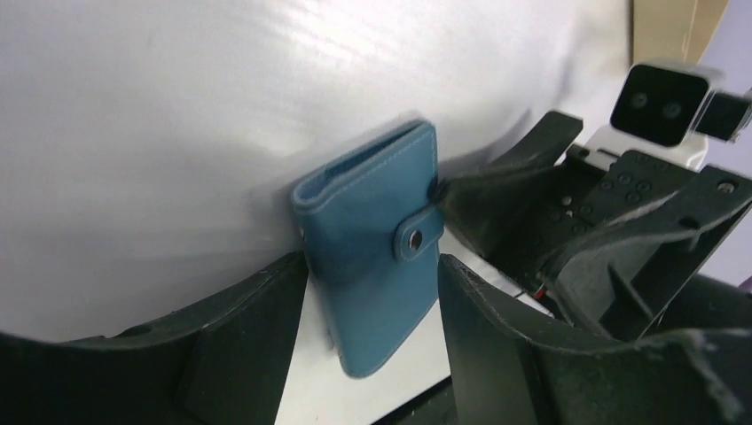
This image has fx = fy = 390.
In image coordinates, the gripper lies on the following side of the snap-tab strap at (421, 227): left.
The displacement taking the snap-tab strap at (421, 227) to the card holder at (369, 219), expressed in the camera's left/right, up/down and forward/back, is 22 millimetres left, 4 millimetres up and 22 millimetres back.
